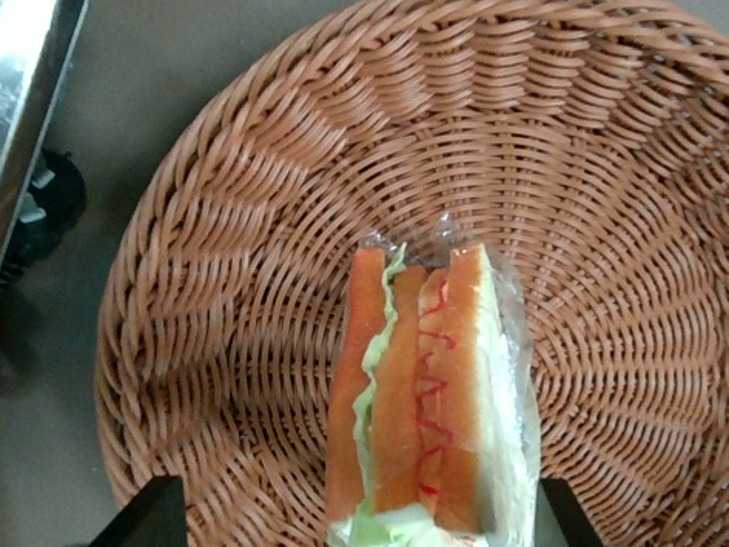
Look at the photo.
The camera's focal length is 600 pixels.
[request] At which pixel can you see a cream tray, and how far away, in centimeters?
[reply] I can't answer that: there isn't a cream tray in the photo.
